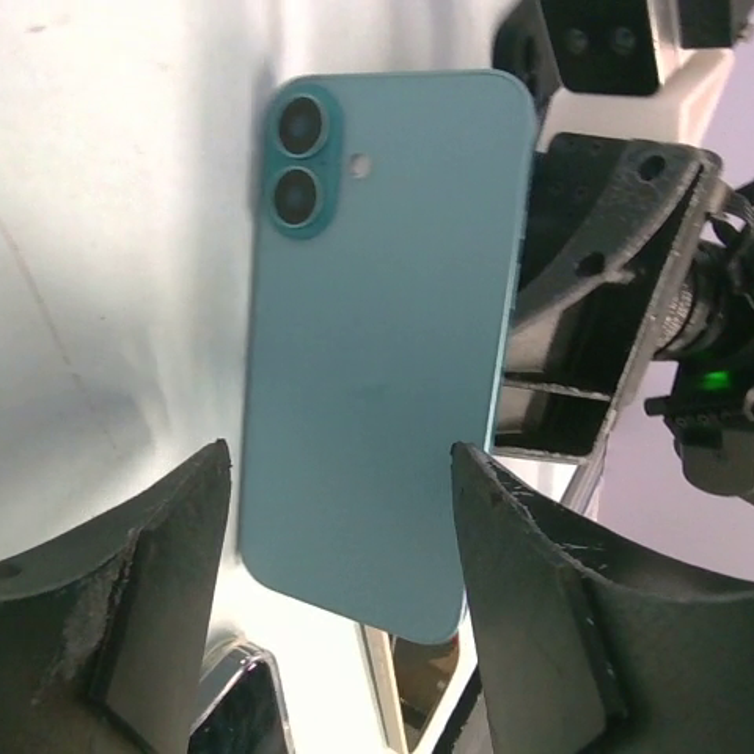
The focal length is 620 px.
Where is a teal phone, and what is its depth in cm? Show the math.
Location: (390, 220)
Endpoints: (337, 612), (407, 74)
Span in the image = √((407 − 337)² + (612 − 74)²) = 543 px
Real span ≈ 14.5 cm
Depth = focal length × real span ÷ span in the image = 620 × 14.5 ÷ 543 = 16.6 cm
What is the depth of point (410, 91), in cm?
14.7
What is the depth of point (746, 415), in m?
0.267
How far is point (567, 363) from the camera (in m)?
0.205
